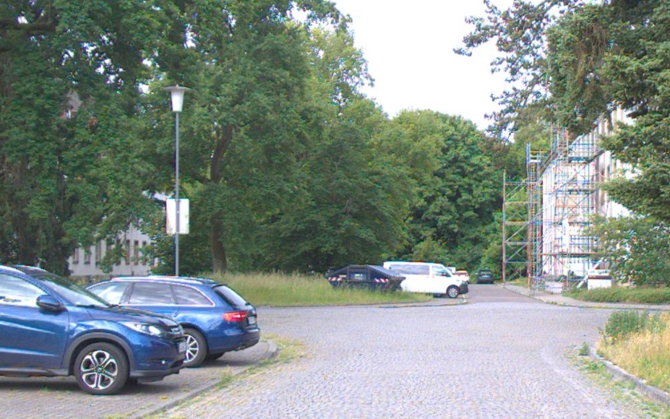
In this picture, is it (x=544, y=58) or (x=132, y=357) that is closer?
(x=132, y=357)

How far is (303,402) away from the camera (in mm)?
14168

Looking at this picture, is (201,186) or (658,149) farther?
(201,186)

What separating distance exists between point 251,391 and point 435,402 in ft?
10.1

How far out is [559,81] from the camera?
2948cm

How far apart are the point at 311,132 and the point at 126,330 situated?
57.1 meters

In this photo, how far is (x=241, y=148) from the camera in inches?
2668

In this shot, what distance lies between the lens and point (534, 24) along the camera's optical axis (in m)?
31.5

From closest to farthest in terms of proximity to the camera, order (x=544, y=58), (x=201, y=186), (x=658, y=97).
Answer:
(x=658, y=97) < (x=544, y=58) < (x=201, y=186)

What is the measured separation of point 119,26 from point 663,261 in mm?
29069

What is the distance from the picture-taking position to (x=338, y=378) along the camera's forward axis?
688 inches

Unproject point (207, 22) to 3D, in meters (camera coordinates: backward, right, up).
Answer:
(-35.43, -3.71, 5.26)

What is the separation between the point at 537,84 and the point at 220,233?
1746 inches

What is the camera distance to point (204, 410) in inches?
557

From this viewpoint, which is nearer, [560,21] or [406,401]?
[406,401]

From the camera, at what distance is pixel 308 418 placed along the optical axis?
12.4 meters

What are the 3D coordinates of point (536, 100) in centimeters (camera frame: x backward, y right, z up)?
(-3019, 525, 272)

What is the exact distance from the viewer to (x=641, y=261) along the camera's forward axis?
54.4 m

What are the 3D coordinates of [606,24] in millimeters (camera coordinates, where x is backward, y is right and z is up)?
(-27159, 6357, 4170)

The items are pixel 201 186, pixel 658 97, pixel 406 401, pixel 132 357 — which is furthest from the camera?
pixel 201 186

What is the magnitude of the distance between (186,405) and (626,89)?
49.5 feet

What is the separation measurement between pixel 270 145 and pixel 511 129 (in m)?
38.3

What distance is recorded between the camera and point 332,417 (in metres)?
12.3
